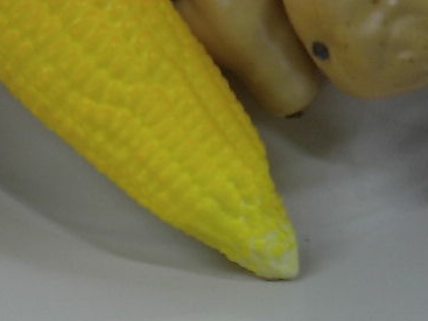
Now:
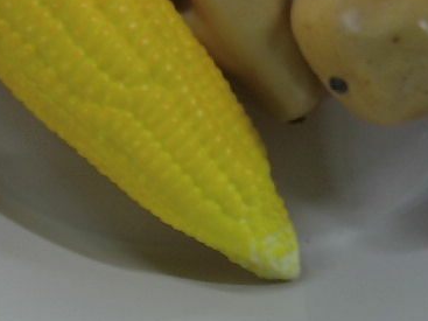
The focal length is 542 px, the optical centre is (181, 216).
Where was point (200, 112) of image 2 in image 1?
moved
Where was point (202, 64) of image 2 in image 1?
moved
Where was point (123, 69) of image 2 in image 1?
moved
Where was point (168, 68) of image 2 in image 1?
moved
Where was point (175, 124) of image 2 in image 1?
moved
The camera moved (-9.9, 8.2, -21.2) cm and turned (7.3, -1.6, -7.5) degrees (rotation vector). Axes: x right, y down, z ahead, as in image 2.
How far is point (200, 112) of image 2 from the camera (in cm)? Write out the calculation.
Match in image 1: it moved, so can't triangulate
Estimated depth ≈ 14.5 cm
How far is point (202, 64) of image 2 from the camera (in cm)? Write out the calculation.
Match in image 1: it moved, so can't triangulate
Estimated depth ≈ 14.8 cm
